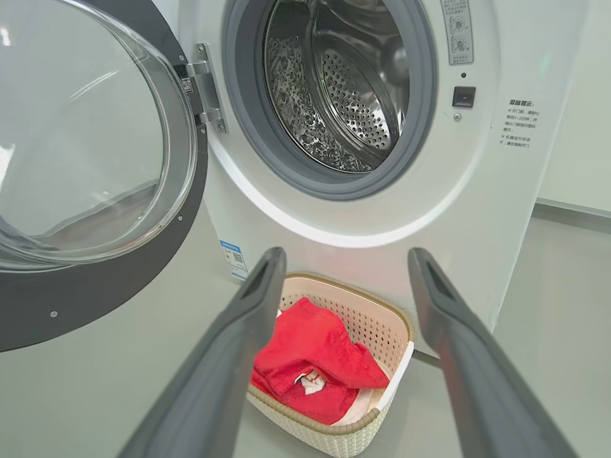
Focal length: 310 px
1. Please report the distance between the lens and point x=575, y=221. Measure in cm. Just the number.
85.5
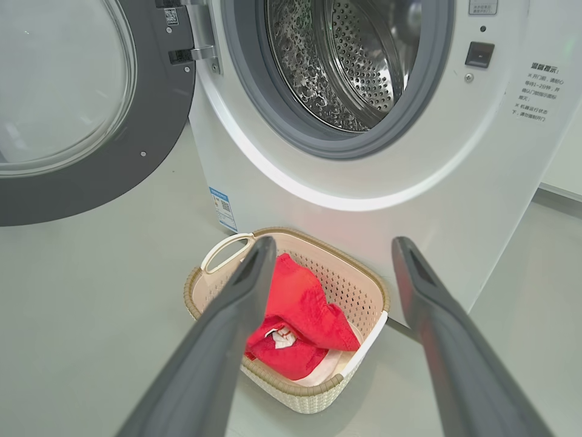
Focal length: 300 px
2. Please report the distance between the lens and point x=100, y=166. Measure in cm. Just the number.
43.7
